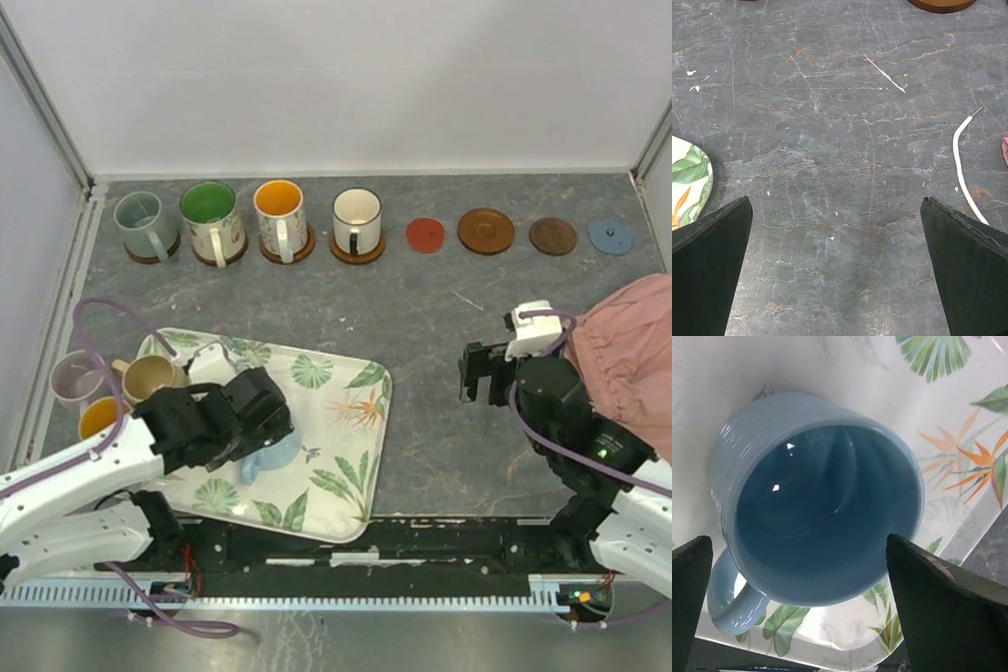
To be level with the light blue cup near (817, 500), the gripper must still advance 2.2 inches.
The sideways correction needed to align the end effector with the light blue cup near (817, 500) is 0.5 inches to the right.
